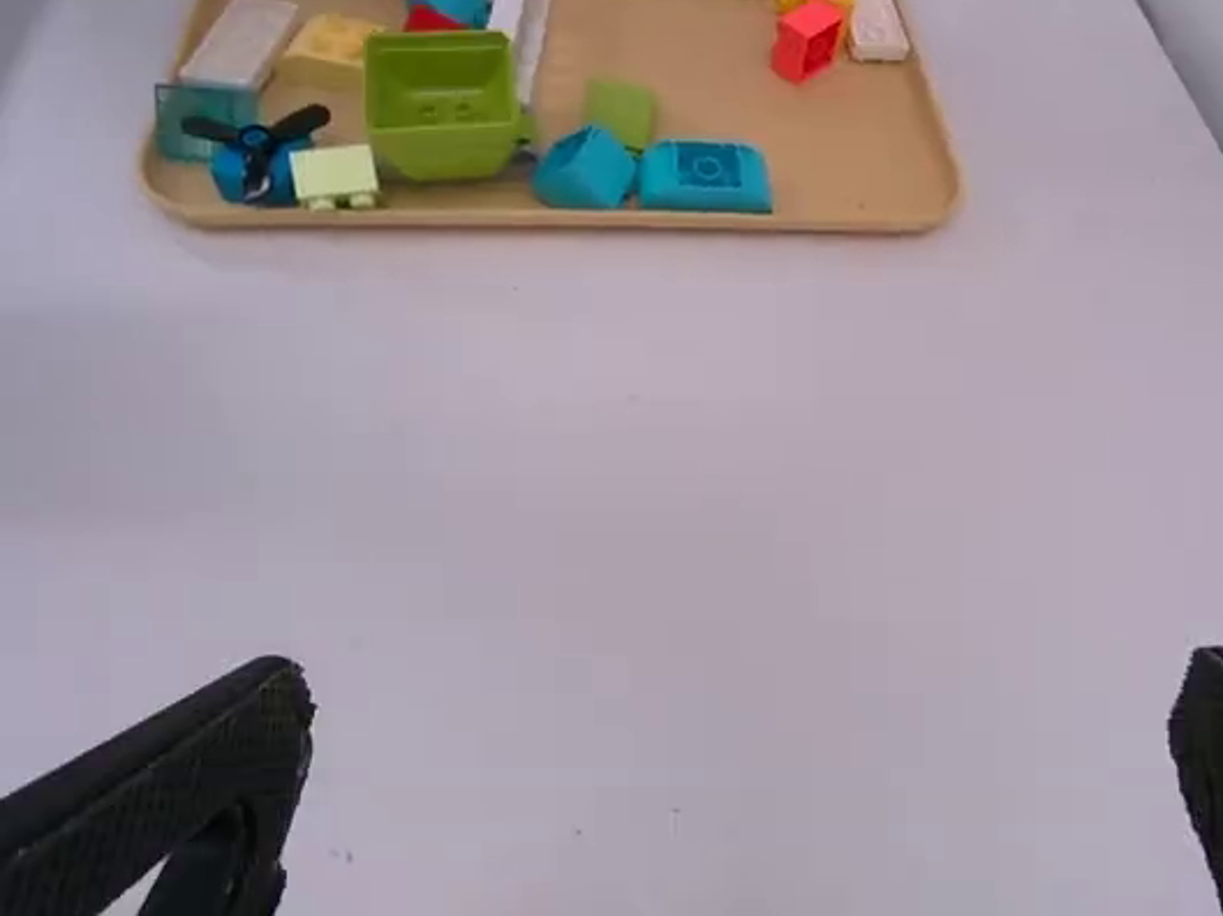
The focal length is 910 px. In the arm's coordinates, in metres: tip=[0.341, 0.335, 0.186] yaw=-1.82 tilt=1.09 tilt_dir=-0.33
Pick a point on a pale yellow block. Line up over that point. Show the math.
Pale yellow block: pixel (327, 54)
Where the gripper would land: (642, 914)
Offset right in the picture: about -0.175 m
Offset up in the picture: about 0.352 m
Picture right, in the arm's axes = (cos(yaw), sin(yaw)) = (cos(-1.82), sin(-1.82)) = (-0.247, -0.969)
Picture up, in the arm's axes = (-sin(yaw), cos(yaw)) = (0.969, -0.247)
Move = offset right * picture right + offset up * picture up = -0.175 * (-0.247, -0.969) + 0.352 * (0.969, -0.247) = (0.384, 0.083) m
New position = tip + move = (0.341, 0.335) + (0.384, 0.083) = (0.725, 0.418) m
Distance to move = sqrt(0.384^2 + 0.083^2) = 0.393 m
Lined up before the move (within 0.02 m)? 0.393 >= 0.02, so no
